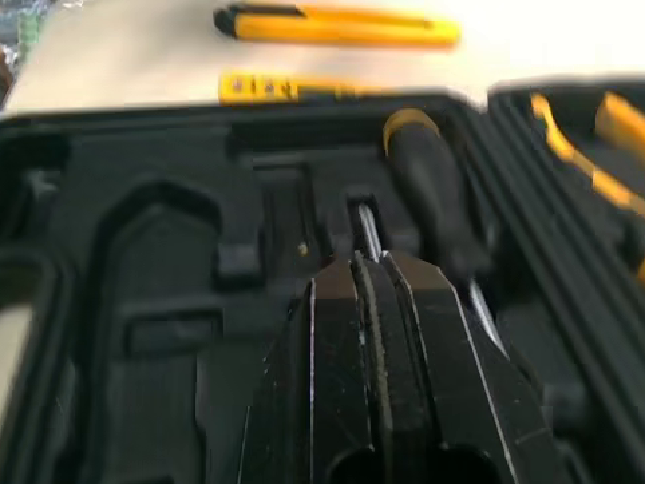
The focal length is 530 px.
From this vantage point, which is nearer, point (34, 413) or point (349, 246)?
point (34, 413)

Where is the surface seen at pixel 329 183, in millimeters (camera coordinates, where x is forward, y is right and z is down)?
(190, 3, -21)

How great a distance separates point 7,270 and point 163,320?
4.8 centimetres

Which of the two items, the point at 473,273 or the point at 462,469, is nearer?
the point at 462,469

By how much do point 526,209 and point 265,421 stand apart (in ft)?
0.438

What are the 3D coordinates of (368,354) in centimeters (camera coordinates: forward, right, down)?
(6.6, 0.6, 1.4)

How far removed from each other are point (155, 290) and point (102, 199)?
4.0 cm

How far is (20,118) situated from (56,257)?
0.076 metres

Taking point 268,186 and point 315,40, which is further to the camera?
point 315,40

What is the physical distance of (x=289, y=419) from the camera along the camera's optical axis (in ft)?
0.203

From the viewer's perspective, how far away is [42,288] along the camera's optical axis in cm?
15.2

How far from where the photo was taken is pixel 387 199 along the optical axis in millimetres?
185

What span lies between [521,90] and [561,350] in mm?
120

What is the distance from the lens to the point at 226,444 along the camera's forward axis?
126 millimetres

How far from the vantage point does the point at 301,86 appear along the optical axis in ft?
0.813

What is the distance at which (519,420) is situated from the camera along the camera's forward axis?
6.1 cm

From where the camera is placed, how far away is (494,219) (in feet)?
0.574

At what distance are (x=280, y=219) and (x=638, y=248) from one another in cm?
11.8

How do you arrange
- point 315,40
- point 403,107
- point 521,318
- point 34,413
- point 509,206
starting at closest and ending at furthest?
point 34,413, point 521,318, point 509,206, point 403,107, point 315,40

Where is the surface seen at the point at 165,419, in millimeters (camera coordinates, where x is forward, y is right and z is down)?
(141, -41, 46)

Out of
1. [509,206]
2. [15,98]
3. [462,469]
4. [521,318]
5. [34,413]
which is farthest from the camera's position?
[15,98]

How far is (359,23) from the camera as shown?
30.4 centimetres

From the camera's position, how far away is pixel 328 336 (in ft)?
0.227
